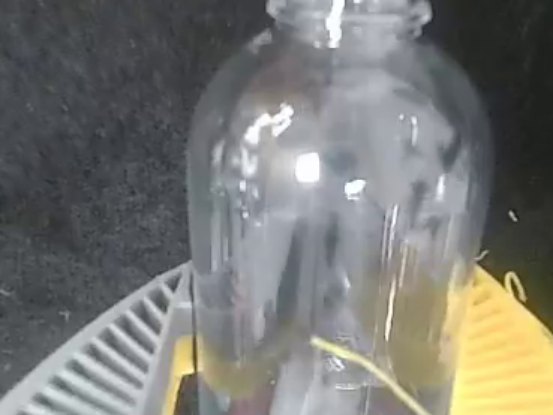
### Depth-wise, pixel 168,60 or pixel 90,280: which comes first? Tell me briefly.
Should be pixel 168,60.

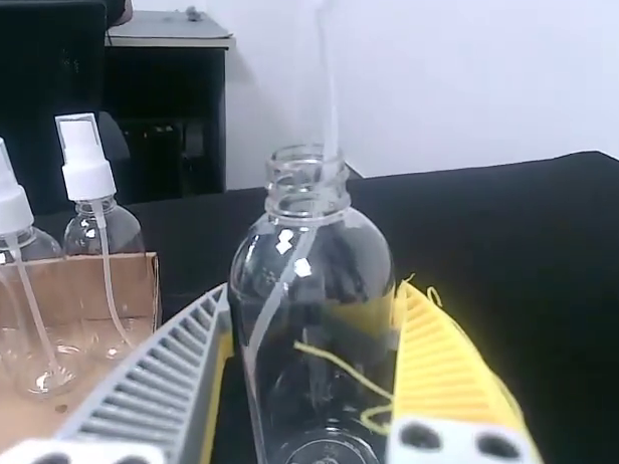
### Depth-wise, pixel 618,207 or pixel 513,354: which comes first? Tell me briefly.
Should be pixel 513,354.

